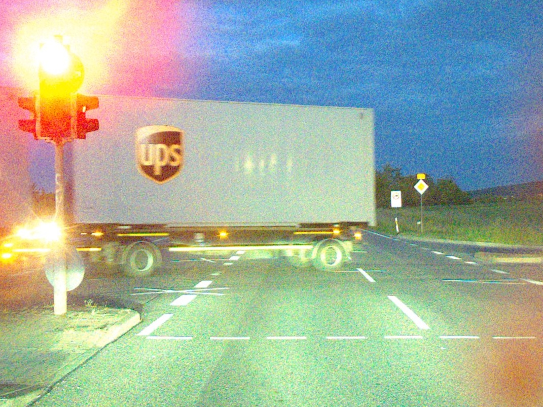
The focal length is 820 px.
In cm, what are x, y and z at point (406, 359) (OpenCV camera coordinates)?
(139, 153, 840)

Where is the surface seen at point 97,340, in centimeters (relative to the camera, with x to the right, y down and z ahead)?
(-196, 147, 929)

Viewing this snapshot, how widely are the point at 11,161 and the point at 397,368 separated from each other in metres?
11.7

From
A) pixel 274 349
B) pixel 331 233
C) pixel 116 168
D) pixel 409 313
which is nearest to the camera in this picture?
pixel 274 349

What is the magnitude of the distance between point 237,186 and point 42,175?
446cm

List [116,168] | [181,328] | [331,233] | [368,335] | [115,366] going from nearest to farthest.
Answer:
1. [115,366]
2. [368,335]
3. [181,328]
4. [116,168]
5. [331,233]

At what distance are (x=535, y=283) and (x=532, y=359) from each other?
9439mm

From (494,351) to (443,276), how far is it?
1044 centimetres

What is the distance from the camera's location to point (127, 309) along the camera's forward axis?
11531mm

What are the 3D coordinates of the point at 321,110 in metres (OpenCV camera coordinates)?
(1.24, -2.22, 20.34)

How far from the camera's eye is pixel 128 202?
1875cm

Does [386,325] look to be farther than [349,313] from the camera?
No

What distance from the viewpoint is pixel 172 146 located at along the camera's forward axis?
19118mm

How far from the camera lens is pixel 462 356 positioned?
8.46 meters

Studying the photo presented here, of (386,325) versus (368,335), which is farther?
(386,325)

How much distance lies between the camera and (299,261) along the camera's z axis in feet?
80.1

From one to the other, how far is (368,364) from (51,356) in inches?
127

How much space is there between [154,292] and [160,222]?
13.3 feet

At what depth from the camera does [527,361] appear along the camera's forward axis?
8.20 m

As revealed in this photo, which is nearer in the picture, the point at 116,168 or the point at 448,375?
the point at 448,375

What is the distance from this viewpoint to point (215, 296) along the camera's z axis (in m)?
14.6

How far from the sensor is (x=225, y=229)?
798 inches

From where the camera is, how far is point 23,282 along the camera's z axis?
61.2ft
